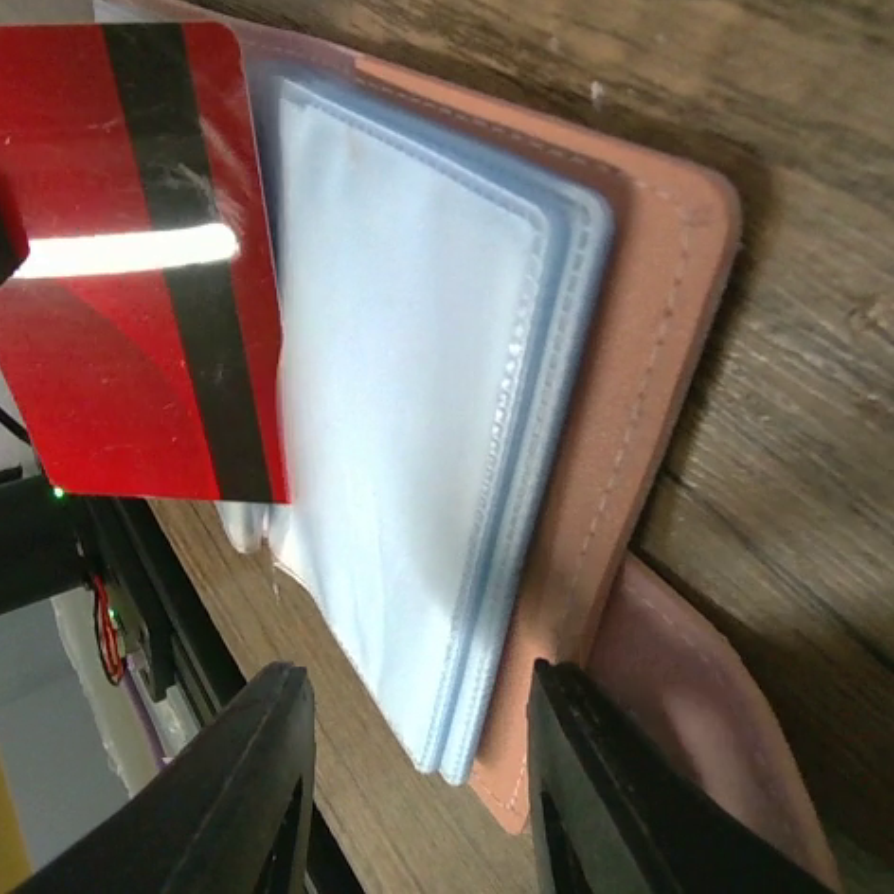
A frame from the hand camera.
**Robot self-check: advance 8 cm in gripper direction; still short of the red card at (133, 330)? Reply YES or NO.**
NO

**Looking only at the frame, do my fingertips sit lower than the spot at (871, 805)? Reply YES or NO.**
NO

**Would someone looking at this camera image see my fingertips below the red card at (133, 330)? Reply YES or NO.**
YES

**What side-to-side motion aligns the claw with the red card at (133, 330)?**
left by 4.8 cm

